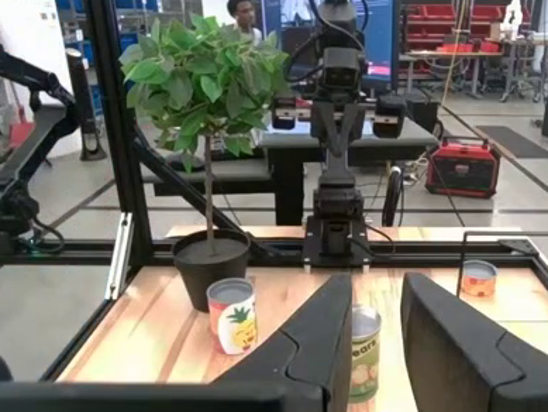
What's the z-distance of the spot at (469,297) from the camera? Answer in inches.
28.8in

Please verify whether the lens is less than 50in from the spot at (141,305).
yes

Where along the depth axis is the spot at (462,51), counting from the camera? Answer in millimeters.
4837mm

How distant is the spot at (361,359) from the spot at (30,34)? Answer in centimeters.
431.8cm

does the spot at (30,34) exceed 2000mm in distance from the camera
yes

